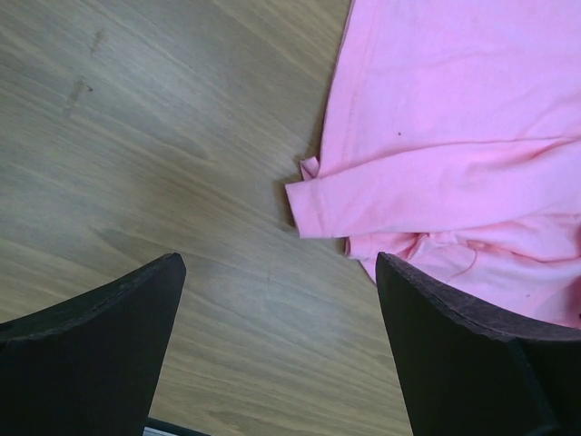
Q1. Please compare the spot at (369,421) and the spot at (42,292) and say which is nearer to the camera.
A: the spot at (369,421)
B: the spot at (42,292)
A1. B

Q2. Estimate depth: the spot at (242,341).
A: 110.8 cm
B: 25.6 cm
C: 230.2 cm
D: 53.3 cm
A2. B

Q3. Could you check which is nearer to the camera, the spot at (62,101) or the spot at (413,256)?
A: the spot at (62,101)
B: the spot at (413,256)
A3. A

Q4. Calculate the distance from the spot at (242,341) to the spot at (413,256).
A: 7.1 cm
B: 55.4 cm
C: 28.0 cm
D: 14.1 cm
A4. D

